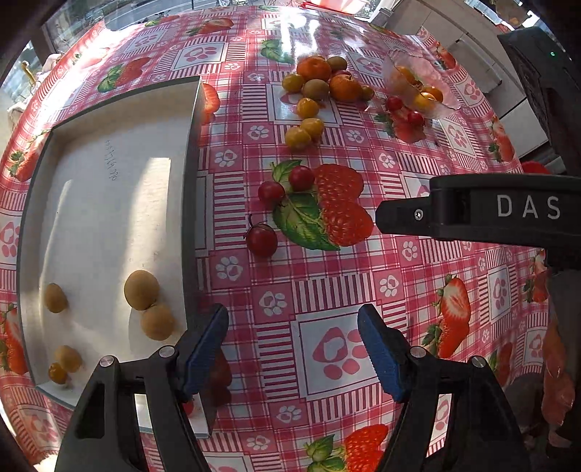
Q: Is it the case that the point at (x=300, y=59) is closer to the camera than the point at (x=304, y=153)?
(1) Yes
(2) No
A: 2
Q: Is it the case that the point at (x=264, y=81) is closer to the camera than the point at (x=390, y=317)?
(1) Yes
(2) No
A: 2
Q: Could you check if the desk at pixel (x=363, y=276) is closer to the camera than 100 millimetres?
(1) Yes
(2) No
A: 2
Q: Checking: how far is the shallow rectangular tray at pixel (x=109, y=203) from my camera right now?
(1) 306 millimetres
(2) 211 millimetres
(3) 146 millimetres
(4) 101 millimetres
A: 3
